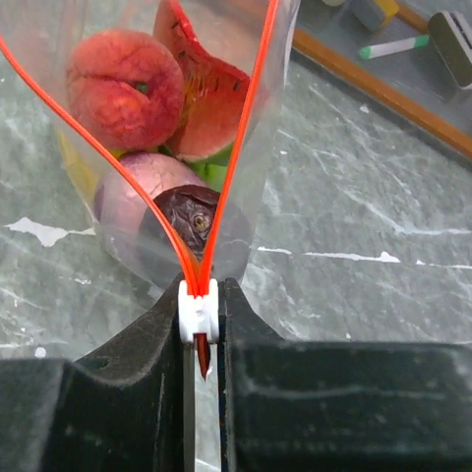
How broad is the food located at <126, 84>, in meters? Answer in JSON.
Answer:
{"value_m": 0.058}
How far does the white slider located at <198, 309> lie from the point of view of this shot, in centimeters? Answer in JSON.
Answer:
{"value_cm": 11.5}
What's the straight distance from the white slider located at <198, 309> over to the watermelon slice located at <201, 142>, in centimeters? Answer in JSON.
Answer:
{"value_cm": 12.5}
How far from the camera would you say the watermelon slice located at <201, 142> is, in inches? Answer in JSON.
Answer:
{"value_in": 8.7}
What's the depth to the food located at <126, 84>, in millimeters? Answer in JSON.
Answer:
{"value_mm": 211}
